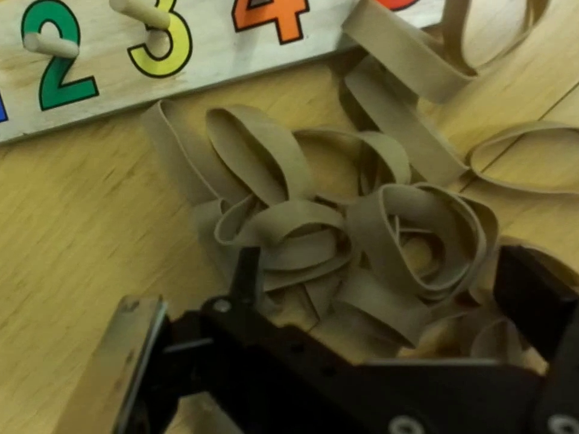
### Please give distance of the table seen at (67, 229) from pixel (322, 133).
They're about 12.9 cm apart.

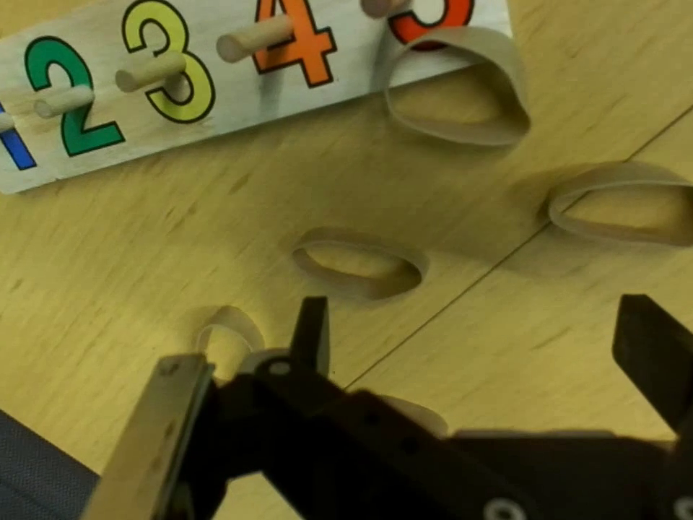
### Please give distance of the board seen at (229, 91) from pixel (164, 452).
They're about 12.9 cm apart.

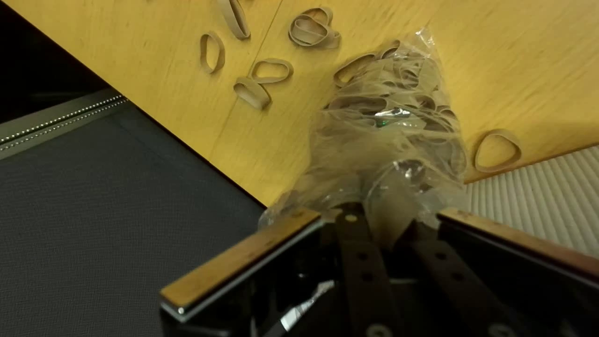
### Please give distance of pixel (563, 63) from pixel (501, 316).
They're about 31.3 cm apart.

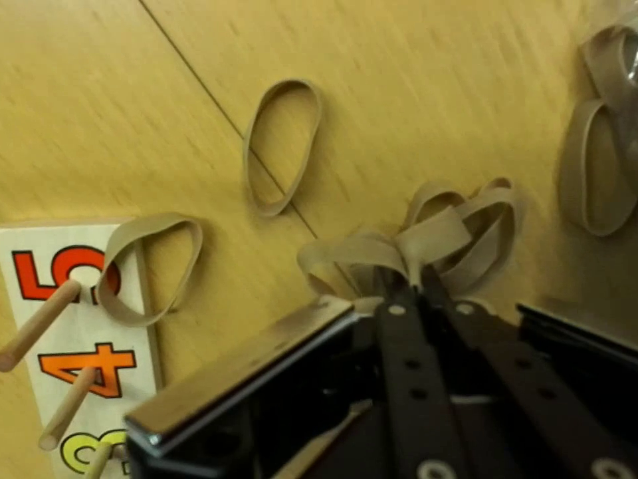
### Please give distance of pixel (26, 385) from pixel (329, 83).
They're about 19.4 cm apart.

